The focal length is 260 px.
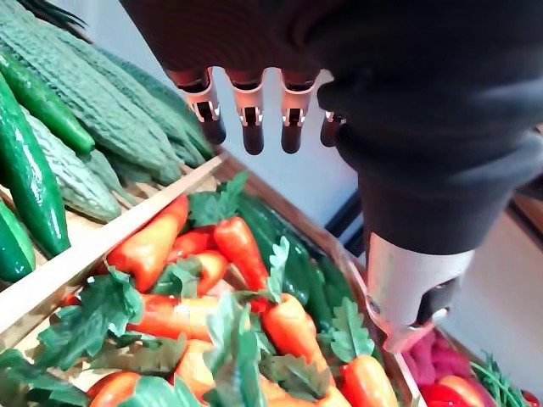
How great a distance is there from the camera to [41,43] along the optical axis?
26.7cm

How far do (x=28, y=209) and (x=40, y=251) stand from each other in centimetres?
3.3

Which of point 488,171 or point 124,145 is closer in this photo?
point 488,171

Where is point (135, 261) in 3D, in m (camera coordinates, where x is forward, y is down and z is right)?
(0.198, 0.041, -0.111)

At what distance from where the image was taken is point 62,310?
16.1 centimetres

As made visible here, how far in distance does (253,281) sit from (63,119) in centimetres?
24.2

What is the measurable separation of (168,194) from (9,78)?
0.172 meters

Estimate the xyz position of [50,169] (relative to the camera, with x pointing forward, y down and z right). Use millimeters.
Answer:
(205, -33, -184)

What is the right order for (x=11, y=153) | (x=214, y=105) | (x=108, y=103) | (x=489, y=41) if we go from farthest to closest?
(x=108, y=103), (x=11, y=153), (x=214, y=105), (x=489, y=41)

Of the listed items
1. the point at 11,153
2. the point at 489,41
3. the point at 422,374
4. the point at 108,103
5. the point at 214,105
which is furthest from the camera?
the point at 422,374

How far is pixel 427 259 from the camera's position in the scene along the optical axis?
0.266ft

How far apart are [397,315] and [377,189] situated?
0.067m

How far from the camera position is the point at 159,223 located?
239 millimetres

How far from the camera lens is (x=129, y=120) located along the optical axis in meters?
0.276

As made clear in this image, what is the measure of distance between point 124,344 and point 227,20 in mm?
193

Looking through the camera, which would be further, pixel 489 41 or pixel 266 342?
pixel 266 342

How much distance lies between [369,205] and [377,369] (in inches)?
9.85

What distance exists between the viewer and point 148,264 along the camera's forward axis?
205 mm

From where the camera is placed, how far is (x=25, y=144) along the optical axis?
197 mm

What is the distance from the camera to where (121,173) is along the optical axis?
0.978ft

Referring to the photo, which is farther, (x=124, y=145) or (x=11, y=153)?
(x=124, y=145)

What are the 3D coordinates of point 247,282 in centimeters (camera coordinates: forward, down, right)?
(27.9, 8.0, -3.4)

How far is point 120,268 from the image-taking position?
0.192 m
